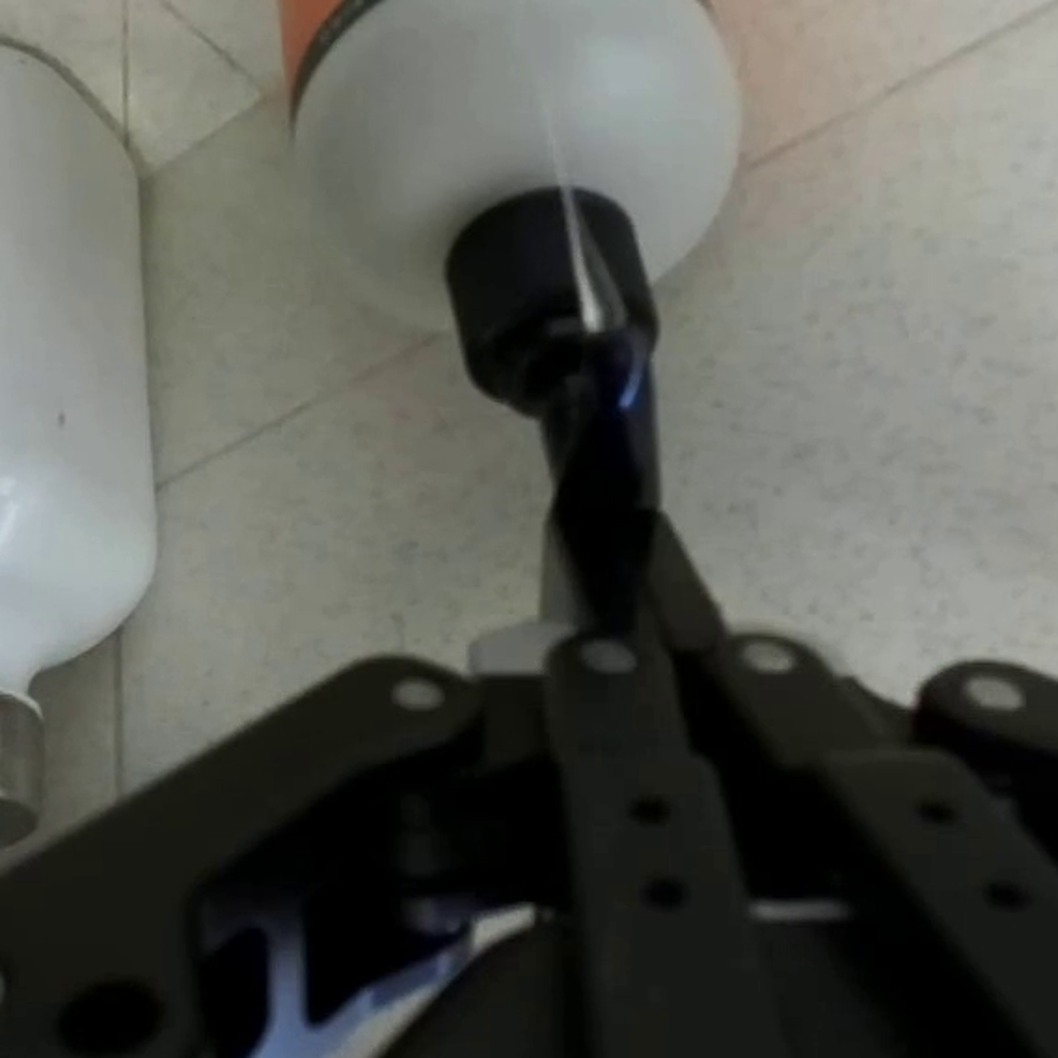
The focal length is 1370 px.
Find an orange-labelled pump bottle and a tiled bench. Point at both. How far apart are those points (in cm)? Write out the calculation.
Orange-labelled pump bottle: at (500, 81), depth ~ 18.5 cm
Tiled bench: at (1049, 377), depth ~ 19.1 cm
Difference across the image ~ 8.7 cm
Depth difference = 19.1 - 18.5 = 0.6 cm
Total distance = sqrt(difference across the image**2 + depth difference**2) = sqrt(8.7**2 + 0.6**2) = 8.7 cm
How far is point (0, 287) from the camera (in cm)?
26.6
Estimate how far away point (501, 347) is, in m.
0.184
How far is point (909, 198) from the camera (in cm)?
21.6
